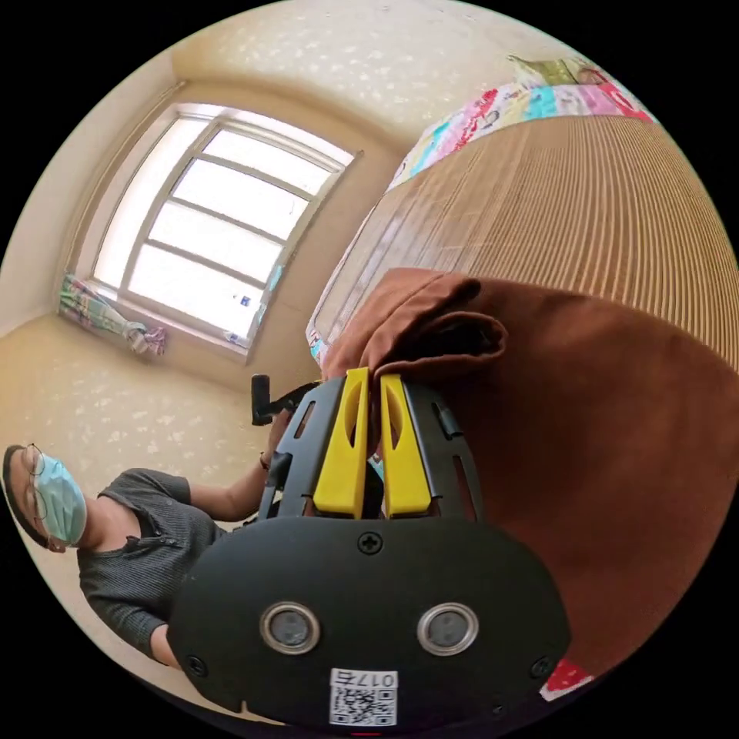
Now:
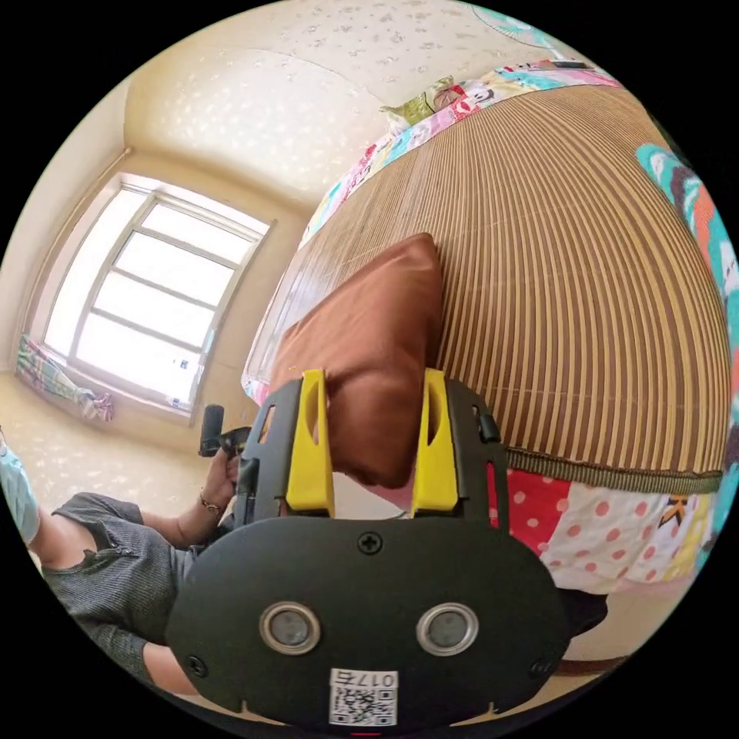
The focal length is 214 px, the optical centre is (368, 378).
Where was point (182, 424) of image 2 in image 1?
[238, 362]
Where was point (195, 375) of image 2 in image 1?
[257, 313]
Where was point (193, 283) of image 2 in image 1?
[261, 214]
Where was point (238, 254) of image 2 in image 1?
[314, 184]
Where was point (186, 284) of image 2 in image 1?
[253, 214]
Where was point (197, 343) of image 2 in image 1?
[261, 278]
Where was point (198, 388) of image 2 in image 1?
[259, 327]
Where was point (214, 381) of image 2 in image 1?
[277, 323]
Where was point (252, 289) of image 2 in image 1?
[328, 226]
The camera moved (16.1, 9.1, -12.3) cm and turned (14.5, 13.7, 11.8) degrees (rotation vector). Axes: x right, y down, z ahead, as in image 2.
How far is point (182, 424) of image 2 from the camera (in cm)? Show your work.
In image 1: (238, 362)
Lens distortion: too large to triangulate
Estimated depth ~ 134.5 cm
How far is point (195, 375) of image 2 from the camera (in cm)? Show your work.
In image 1: (257, 313)
Lens distortion: too large to triangulate
Estimated depth ~ 144.8 cm
